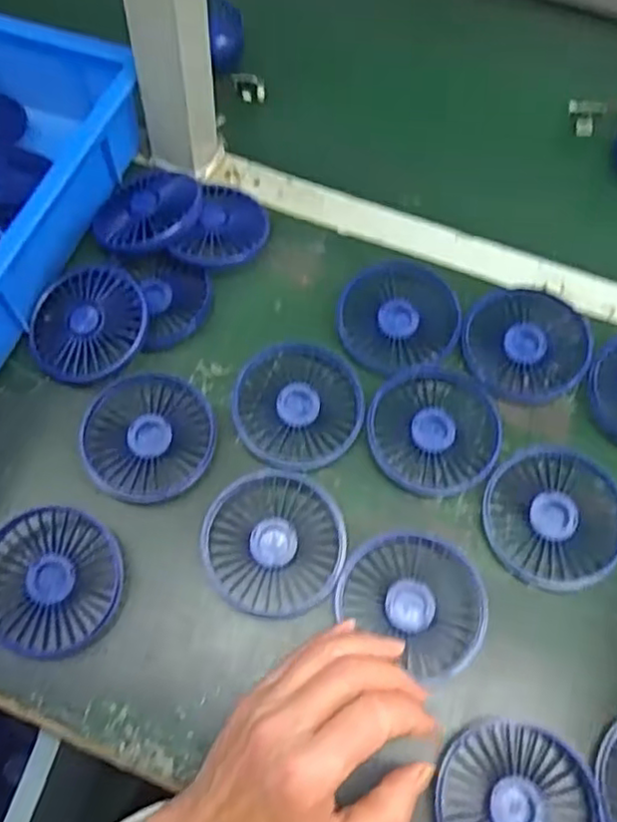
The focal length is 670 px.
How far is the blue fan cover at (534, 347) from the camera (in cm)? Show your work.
Endpoints: (461, 347), (592, 347)
Real size ~ 9.5 cm
Size in the image = 592 - 461 = 131 px
Depth = focal length * real size / size in the image = 670 * 9.5 / 131 = 48.6 cm
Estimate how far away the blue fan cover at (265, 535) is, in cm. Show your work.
Endpoints: (274, 470), (274, 620)
Real size ~ 9.4 cm
Size in the image = 620 - 470 = 150 px
Depth = focal length * real size / size in the image = 670 * 9.4 / 150 = 42.0 cm
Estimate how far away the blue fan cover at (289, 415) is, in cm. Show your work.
Endpoints: (230, 408), (365, 408)
Real size ~ 9.3 cm
Size in the image = 365 - 230 = 135 px
Depth = focal length * real size / size in the image = 670 * 9.3 / 135 = 46.2 cm
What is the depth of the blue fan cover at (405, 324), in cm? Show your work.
Endpoints: (335, 317), (461, 317)
Real size ~ 9.3 cm
Size in the image = 461 - 335 = 126 px
Depth = focal length * real size / size in the image = 670 * 9.3 / 126 = 49.5 cm
